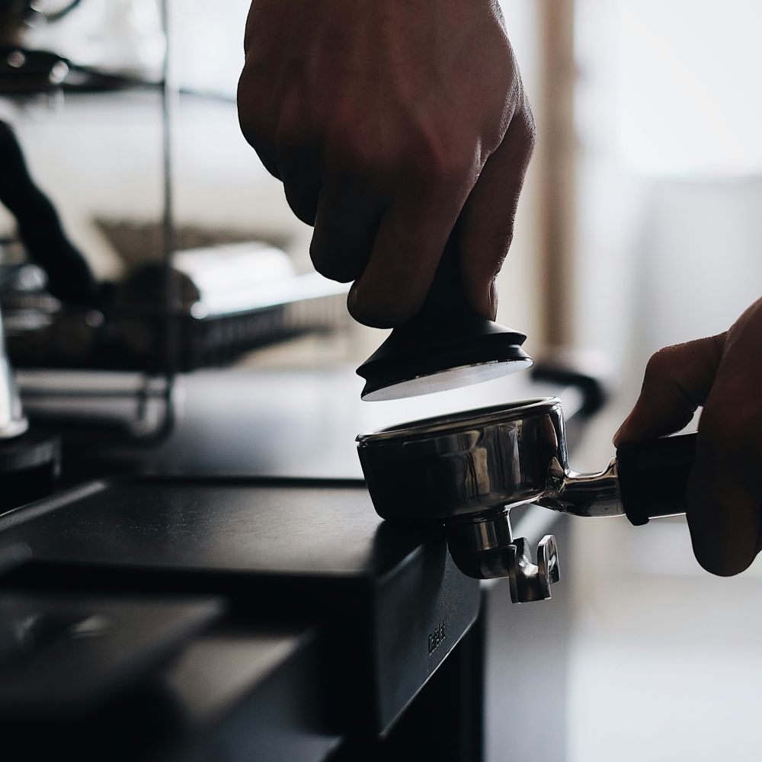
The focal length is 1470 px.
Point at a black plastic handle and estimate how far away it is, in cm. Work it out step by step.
Position in the image: (654, 476)
Endpoints: (630, 520), (680, 434)
Apparent size = √((680 − 630)² + (520 − 434)²) = 99 px
Physical size ≈ 3.4 cm
Depth = focal length × physical size / apparent size = 1470 × 3.4 / 99 = 50.5 cm
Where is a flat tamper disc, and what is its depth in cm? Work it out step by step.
Position in the image: (441, 359)
Endpoints: (359, 374), (525, 339)
Apparent size = √((525 − 359)² + (374 − 339)²) = 170 px
Physical size ≈ 5.7 cm
Depth = focal length × physical size / apparent size = 1470 × 5.7 / 170 = 49.3 cm
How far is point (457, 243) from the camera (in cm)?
51.7
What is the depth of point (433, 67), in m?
0.49
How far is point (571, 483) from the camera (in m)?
0.51
